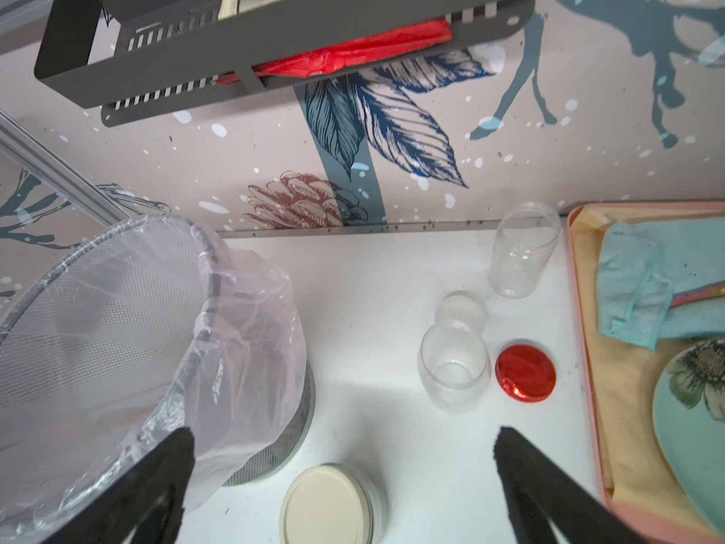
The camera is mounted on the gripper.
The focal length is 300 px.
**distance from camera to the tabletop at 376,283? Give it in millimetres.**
506 millimetres

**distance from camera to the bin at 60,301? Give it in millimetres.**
289 millimetres

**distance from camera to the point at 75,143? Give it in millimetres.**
535 millimetres

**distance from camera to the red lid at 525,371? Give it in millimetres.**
386 millimetres

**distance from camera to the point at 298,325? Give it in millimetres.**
287 millimetres

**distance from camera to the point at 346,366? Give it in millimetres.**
451 millimetres

